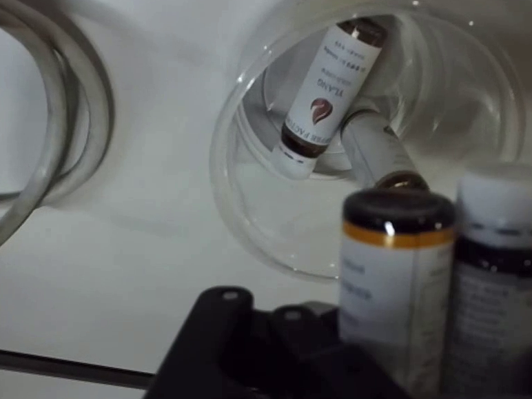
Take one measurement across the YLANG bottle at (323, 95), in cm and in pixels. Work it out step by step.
Physical size ≈ 2.3 cm
Edges: (302, 84), (348, 108)
Size in pixels = √((348 − 302)² + (108 − 84)²) = 52 px
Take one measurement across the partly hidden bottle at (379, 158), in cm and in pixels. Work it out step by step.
Physical size ≈ 2.3 cm
Edges: (354, 174), (402, 145)
Size in pixels = √((402 − 354)² + (174 − 145)²) = 56 px
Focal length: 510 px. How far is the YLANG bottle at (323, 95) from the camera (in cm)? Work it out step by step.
Distance = focal length × physical size ÷ size in pixels = 510 × 2.3 ÷ 52 = 22.6 cm
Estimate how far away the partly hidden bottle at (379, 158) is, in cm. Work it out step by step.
Distance = focal length × physical size ÷ size in pixels = 510 × 2.3 ÷ 56 = 20.9 cm
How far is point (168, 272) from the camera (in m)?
0.299
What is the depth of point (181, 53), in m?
0.222
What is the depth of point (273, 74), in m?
0.232
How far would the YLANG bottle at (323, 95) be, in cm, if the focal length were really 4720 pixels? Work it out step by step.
Distance = focal length × physical size ÷ size in pixels = 4720 × 2.3 ÷ 52 = 208.8 cm
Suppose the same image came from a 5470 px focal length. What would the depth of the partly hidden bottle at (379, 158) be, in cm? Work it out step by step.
Distance = focal length × physical size ÷ size in pixels = 5470 × 2.3 ÷ 56 = 224.7 cm
